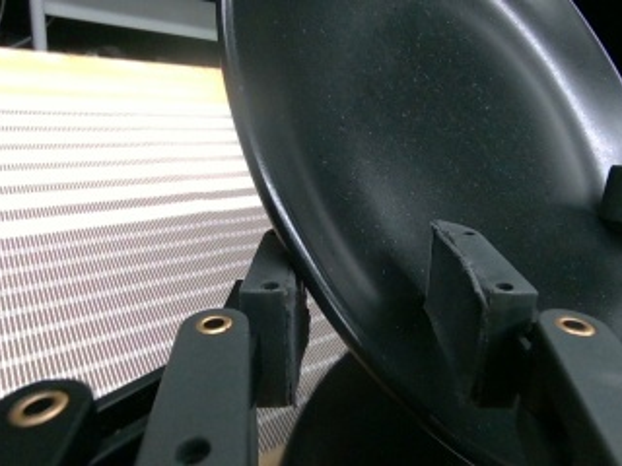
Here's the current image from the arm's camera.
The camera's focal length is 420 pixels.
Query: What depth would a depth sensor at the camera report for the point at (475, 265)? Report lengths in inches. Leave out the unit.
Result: 3.1
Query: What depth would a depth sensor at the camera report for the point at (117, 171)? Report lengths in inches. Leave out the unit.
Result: 11.1
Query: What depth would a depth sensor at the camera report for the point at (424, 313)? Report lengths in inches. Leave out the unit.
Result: 3.9
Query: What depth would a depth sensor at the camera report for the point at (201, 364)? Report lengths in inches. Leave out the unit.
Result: 2.4
